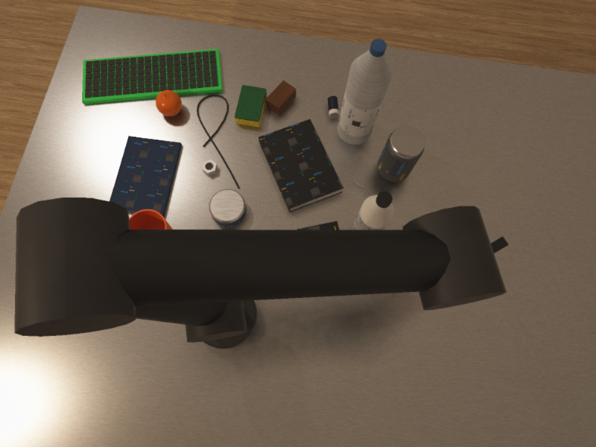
Between the sponge at column 250, row 106 and the bottle at column 375, row 212, the lens is nearest to the bottle.
Between the keyboard at column 150, row 76 and the surface at column 178, row 293, the lens is nearest to the surface at column 178, row 293.
Relative to the camera, the battery at column 333, row 106 sits at a depth of 1.127 meters.
The surface at column 336, row 96 sits 1.168 meters from the camera.
In this image, the depth of the surface at column 112, row 93 is roughly 1.131 meters.
Going straight from the sponge at column 250, row 106 to the battery at column 333, row 106 covers 0.211 meters.
The z-distance from the camera to the surface at column 226, row 65 is 1.188 meters.
